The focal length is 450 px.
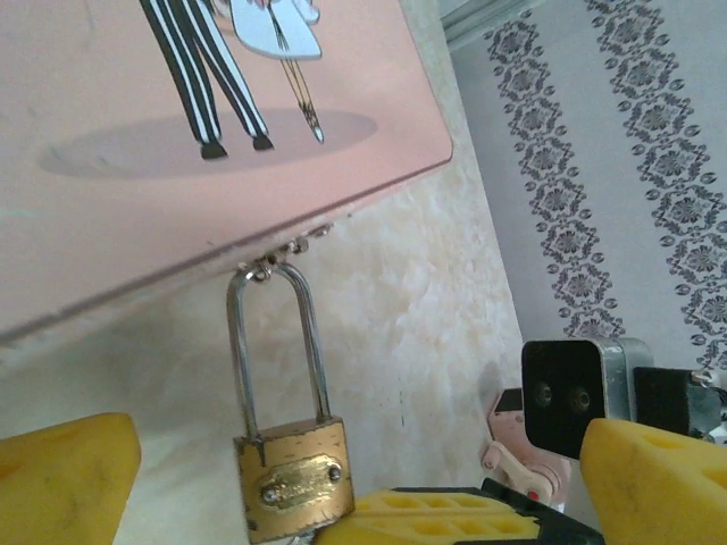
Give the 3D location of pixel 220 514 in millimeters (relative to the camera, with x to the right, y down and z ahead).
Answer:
(-49, 86, 160)

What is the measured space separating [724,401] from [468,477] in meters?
0.22

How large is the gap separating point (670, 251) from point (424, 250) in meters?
0.36

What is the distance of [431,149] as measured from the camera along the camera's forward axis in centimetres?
17.6

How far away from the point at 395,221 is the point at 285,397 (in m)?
0.18

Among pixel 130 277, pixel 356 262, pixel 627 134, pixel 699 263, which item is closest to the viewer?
pixel 130 277

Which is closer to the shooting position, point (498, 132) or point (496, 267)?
point (496, 267)

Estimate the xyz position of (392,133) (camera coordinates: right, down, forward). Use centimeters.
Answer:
(1.2, -4.8, 15.1)

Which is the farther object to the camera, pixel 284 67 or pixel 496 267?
pixel 496 267

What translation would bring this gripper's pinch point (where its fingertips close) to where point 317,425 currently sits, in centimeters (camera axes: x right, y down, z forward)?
(-1.2, 0.8, 3.3)

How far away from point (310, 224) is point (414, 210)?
276mm

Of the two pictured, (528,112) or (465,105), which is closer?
(528,112)

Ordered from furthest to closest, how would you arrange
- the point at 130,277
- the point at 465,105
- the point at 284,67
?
1. the point at 465,105
2. the point at 284,67
3. the point at 130,277

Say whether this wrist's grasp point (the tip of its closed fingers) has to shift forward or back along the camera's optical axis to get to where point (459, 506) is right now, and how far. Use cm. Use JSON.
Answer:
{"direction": "forward", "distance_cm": 4.6}

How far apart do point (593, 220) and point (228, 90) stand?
588 mm

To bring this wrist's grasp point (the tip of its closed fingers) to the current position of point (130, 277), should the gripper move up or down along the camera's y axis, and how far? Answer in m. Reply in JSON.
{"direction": "up", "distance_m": 0.034}

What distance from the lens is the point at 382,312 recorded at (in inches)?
11.34

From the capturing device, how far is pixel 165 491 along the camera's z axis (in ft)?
0.48

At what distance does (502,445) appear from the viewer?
371mm

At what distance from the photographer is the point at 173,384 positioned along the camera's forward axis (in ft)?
0.52

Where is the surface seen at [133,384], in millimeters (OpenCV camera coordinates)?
(-73, 36, 146)

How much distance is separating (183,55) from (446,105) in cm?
50.0

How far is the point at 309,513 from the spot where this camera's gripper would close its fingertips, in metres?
0.04

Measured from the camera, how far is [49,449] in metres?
0.07

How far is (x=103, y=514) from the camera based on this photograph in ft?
0.28

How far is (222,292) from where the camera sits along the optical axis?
18.5 centimetres

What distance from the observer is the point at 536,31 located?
619 mm
